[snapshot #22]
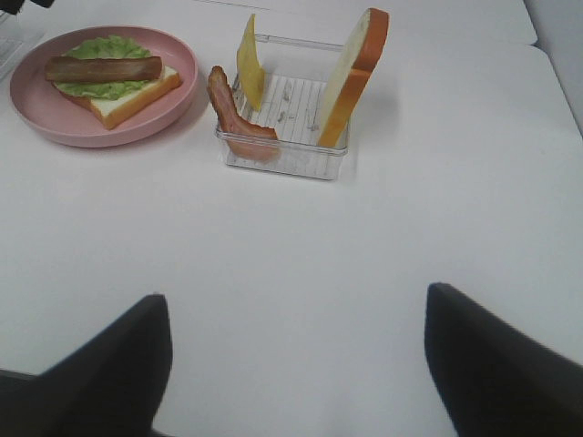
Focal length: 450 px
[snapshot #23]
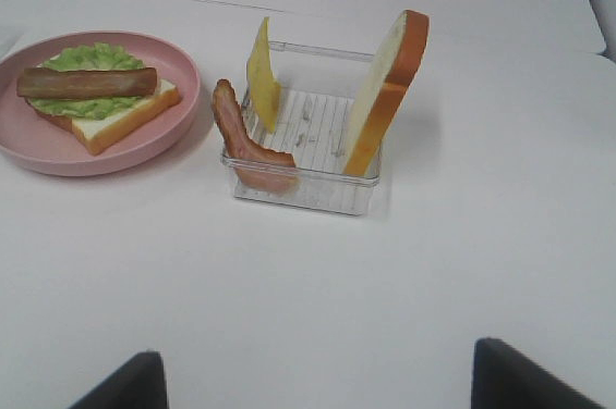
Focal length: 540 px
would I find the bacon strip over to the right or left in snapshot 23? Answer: left
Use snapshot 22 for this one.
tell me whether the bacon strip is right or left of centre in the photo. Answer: left
